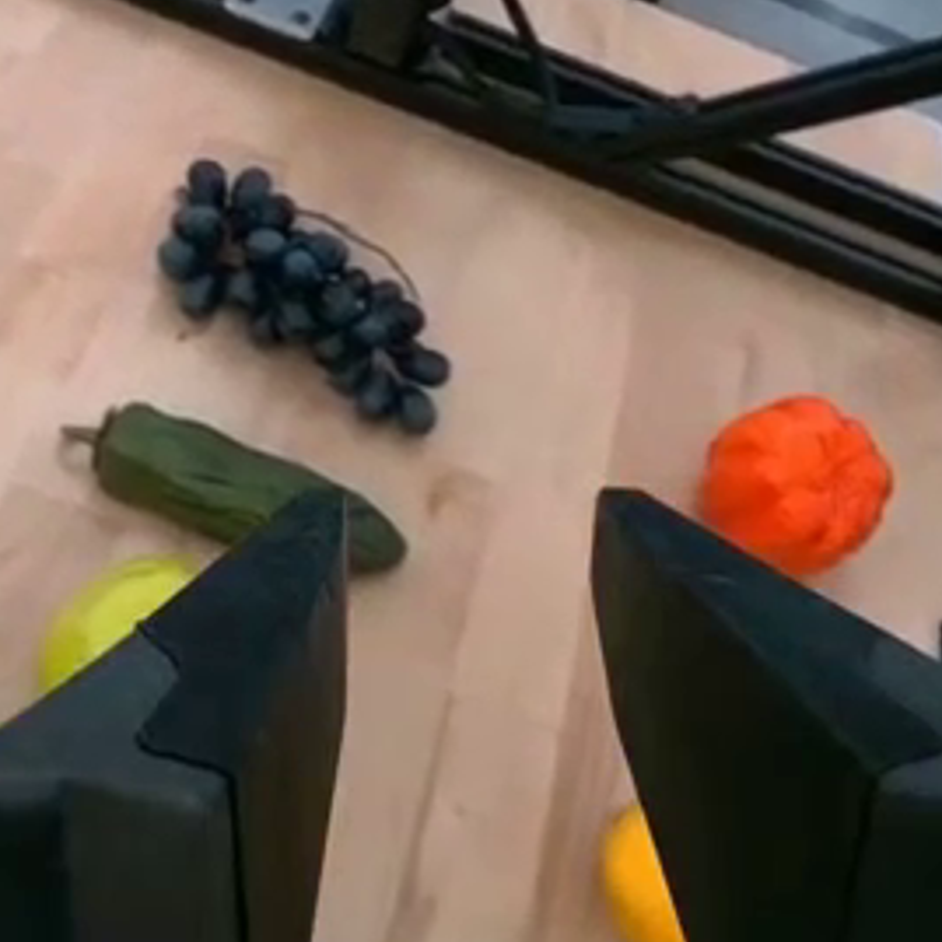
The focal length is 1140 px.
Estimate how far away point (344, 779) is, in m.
0.41
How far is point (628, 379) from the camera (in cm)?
55.1
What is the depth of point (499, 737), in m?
0.43
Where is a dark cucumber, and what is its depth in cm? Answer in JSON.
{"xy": [180, 471], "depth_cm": 43.3}
